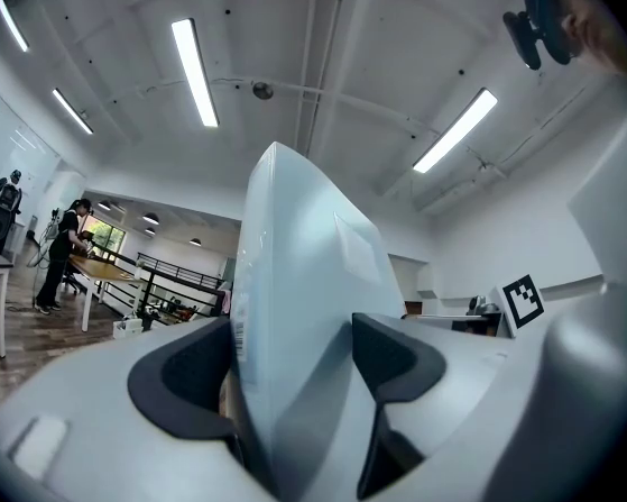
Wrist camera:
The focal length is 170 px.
true distance the surface at <406, 151> to the surface at <416, 298>: 3.07 meters.
the surface at <416, 298> z-depth: 3.61 meters.
the surface at <411, 156> observed depth: 2.40 meters.
nearer the camera, the surface at <381, 184> or the surface at <406, 151>: The surface at <406, 151>.
the surface at <226, 298> depth estimate: 2.42 meters.
depth reading for the surface at <444, 283>: 2.92 meters.
measured distance the surface at <444, 283> to the surface at <381, 184>: 2.30 meters.
point-to-point distance the surface at <226, 298>–the surface at <301, 122>: 2.90 meters.
